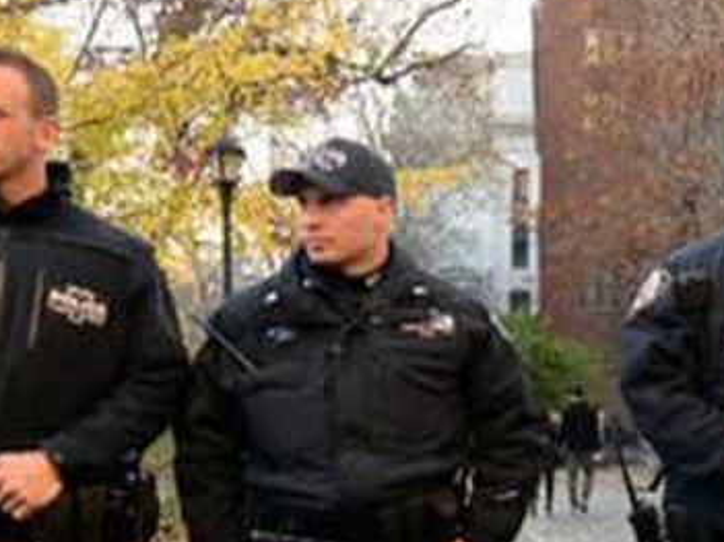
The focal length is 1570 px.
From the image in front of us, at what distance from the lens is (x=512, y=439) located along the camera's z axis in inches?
167

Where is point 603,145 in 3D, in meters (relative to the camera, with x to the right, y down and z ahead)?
(6.08, -3.15, 39.90)

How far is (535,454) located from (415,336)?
48 cm

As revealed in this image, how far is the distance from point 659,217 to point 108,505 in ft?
113

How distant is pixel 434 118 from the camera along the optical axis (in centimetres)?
4707

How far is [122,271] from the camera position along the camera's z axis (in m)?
4.05

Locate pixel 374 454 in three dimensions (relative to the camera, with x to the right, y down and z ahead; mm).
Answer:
(32, 476, 4047)

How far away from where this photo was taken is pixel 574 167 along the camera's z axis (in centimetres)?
4143

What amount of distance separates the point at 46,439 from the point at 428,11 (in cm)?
1178

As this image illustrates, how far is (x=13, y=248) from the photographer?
394 cm

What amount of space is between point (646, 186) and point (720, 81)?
14.2 feet

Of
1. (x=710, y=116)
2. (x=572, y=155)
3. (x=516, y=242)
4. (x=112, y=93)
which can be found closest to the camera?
(x=112, y=93)

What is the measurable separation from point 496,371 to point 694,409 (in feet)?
1.75

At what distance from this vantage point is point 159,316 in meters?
4.14

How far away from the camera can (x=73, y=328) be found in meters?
3.95

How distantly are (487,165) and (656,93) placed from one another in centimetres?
450

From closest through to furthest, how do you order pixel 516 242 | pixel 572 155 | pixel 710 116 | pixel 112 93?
pixel 112 93, pixel 710 116, pixel 572 155, pixel 516 242

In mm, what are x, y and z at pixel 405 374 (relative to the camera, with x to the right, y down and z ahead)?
(114, 271, 4105)

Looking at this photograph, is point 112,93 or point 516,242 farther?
point 516,242

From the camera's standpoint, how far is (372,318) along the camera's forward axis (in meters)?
4.15

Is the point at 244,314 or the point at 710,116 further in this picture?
the point at 710,116

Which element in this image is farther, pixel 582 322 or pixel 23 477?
pixel 582 322

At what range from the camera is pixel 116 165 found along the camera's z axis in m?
12.9
